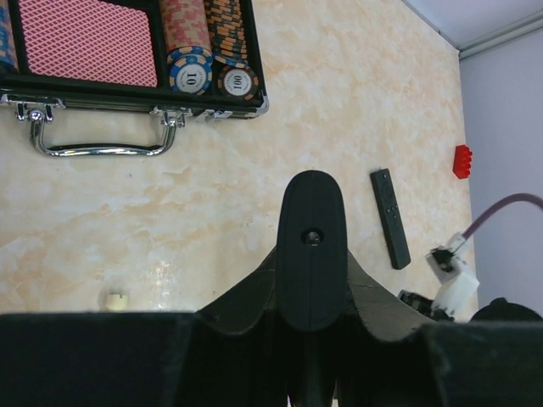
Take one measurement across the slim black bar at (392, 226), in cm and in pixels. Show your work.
True span ≈ 15.2 cm
Endpoints: (379, 170), (402, 268)
Apparent span = √((402 − 379)² + (268 − 170)²) = 101 px
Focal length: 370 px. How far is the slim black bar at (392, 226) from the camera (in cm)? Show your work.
Depth = focal length × true span ÷ apparent span = 370 × 15.2 ÷ 101 = 55.7 cm
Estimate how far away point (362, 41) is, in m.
0.569
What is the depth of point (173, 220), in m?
0.327
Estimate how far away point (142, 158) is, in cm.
31.4
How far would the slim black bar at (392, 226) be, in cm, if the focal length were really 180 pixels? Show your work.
Depth = focal length × true span ÷ apparent span = 180 × 15.2 ÷ 101 = 27.1 cm
